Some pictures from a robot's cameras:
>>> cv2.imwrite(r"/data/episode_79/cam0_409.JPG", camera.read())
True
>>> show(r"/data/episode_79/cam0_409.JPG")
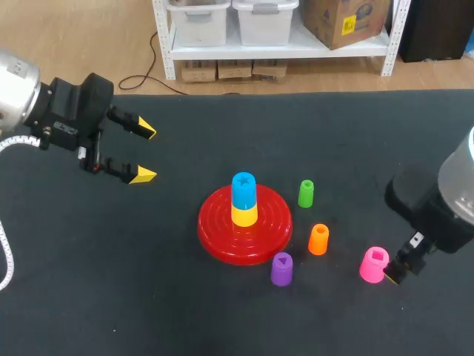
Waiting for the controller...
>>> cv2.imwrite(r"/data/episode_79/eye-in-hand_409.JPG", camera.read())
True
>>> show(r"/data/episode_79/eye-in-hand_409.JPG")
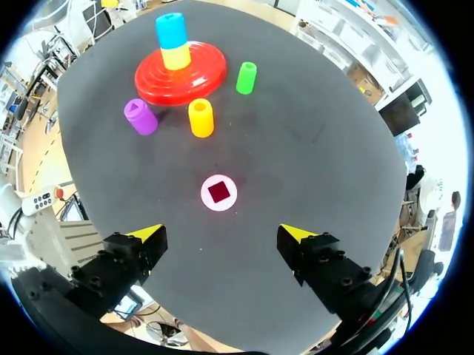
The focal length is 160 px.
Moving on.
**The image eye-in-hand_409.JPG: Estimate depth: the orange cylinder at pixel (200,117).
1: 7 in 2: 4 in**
1

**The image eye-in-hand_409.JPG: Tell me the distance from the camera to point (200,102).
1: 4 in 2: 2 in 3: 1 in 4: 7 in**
4

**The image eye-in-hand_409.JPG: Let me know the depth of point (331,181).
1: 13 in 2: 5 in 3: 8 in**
3

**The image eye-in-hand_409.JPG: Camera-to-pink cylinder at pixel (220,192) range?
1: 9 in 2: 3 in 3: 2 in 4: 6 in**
4

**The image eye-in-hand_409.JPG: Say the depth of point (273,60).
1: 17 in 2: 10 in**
2

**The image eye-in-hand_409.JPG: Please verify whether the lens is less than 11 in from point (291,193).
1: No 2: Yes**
2

